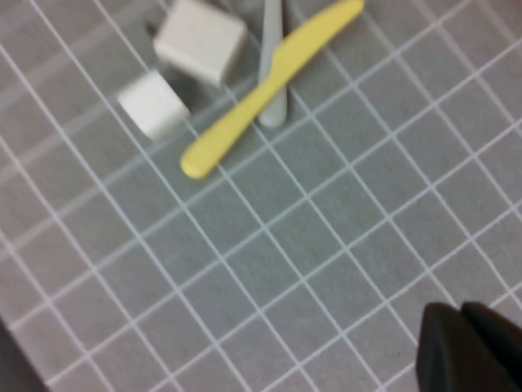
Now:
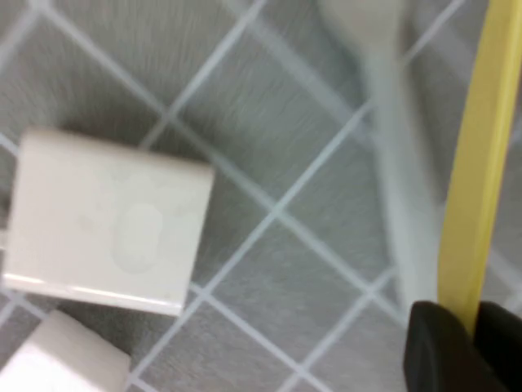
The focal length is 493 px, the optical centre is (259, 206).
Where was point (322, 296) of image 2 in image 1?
[288, 124]
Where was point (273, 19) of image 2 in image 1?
out of view
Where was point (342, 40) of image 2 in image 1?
out of view
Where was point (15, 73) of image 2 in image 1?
out of view
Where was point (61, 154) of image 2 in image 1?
out of view
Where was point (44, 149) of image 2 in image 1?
out of view
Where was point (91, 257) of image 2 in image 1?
[183, 46]
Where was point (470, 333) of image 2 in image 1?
on the gripper
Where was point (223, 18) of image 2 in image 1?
out of view
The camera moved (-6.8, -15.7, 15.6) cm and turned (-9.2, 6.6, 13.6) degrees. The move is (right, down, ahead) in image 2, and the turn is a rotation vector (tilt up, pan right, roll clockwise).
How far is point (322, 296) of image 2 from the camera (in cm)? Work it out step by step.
Match in image 1: (288, 124)
Lens distortion: small
With the camera's turn undone = (288, 124) rotated by (9.2, -6.6, -13.6) degrees = (201, 42)
Shift in y = 42 - 296 = -254 px
Pixels from centre = 42 - 206 = -164 px
Depth = (focal length * move down - pixels from centre * move ahead) / shift = (493 * (-15.7) - (-164) * 15.6) / (-254) = (-7740.1 - (-2558.4)) / (-254) = -5181.7 / (-254) = 20.4 cm
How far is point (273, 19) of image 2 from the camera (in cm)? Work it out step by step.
Match in image 1: out of view, so can't triangulate
Estimated depth ≈ 17.7 cm
